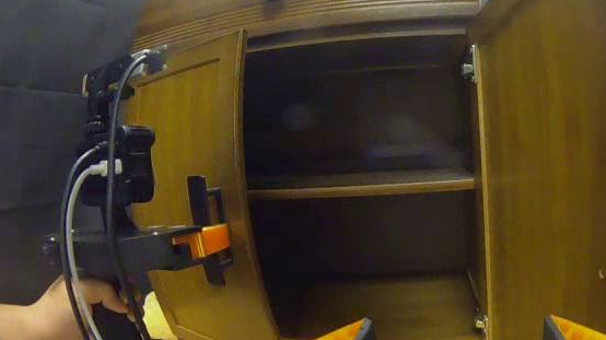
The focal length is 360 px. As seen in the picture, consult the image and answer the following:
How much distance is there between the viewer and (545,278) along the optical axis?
21.5 centimetres

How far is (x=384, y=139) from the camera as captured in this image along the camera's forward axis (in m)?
0.758

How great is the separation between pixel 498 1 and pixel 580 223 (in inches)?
10.06

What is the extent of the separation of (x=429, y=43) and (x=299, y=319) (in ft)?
1.932

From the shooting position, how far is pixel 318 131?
2.640ft

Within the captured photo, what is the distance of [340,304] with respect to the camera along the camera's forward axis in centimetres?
68.3

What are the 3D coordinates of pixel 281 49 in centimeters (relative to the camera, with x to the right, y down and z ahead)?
(-4.1, -18.5, 47.2)

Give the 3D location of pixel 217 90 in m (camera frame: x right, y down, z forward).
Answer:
(-0.097, -0.091, 0.362)

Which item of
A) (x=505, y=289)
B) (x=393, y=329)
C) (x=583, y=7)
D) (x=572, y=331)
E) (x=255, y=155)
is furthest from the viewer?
(x=255, y=155)

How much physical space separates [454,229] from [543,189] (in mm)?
588

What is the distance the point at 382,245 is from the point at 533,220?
605 mm

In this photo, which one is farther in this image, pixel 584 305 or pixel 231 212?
pixel 231 212

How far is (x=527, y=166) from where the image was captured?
245 millimetres

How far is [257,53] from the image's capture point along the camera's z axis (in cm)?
48.3

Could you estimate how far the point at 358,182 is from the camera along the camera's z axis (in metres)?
0.481

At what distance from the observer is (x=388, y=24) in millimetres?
412

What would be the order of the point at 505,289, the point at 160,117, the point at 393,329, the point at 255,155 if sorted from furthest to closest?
the point at 255,155, the point at 393,329, the point at 160,117, the point at 505,289

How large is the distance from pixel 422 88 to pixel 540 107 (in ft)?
1.759

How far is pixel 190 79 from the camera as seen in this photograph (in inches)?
15.23

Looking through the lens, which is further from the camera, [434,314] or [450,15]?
[434,314]

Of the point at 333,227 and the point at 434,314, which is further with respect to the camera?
the point at 333,227

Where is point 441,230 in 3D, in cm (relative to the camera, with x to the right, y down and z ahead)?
(32.0, 16.5, 77.2)

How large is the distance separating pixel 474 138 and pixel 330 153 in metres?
0.418
